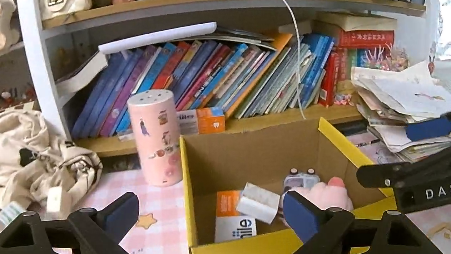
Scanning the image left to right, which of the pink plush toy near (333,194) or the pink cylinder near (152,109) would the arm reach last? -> the pink plush toy
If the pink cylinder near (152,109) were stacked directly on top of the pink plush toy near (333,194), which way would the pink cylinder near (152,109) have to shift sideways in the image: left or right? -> right
